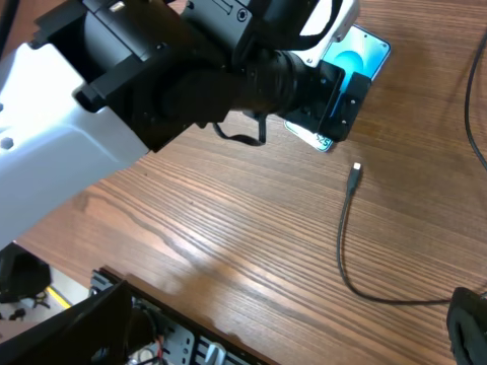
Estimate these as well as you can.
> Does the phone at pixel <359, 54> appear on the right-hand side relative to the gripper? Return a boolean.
true
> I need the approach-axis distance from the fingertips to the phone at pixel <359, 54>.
0.342 metres
